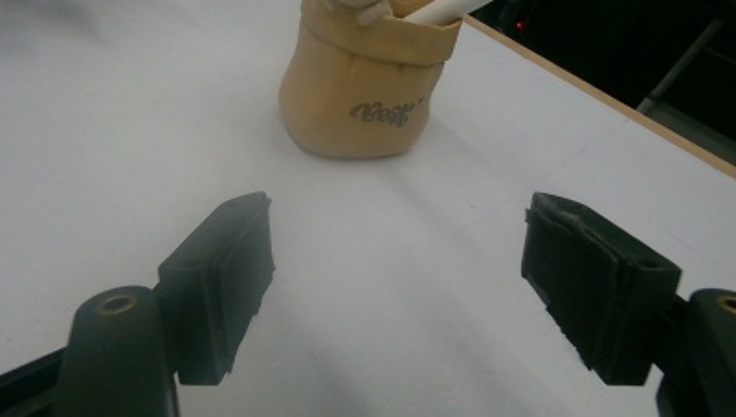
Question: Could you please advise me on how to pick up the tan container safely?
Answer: Grip it gently around its body and keep it upright so the things inside don't fall out.

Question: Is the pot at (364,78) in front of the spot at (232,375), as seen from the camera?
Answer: Nope.

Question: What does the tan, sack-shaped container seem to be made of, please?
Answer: It seems to be made of a rigid, molded material such as ceramic or resin.

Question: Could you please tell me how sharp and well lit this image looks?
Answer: The image is somewhat soft and hazy, with dull, muted lighting.

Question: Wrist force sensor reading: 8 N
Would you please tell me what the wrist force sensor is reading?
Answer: The wrist force sensor is reading 8 N.

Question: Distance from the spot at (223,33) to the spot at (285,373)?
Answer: About 0.247 m apart.

